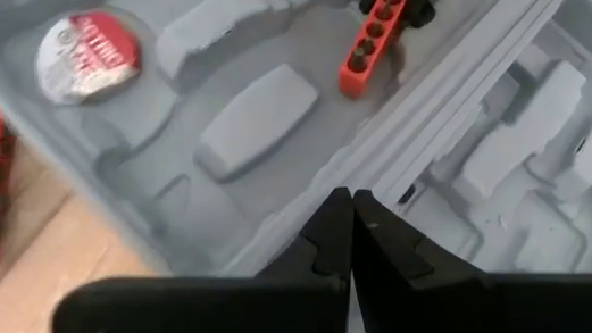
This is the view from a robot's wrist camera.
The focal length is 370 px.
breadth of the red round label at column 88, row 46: 3.5 centimetres
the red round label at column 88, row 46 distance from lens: 13.2 centimetres
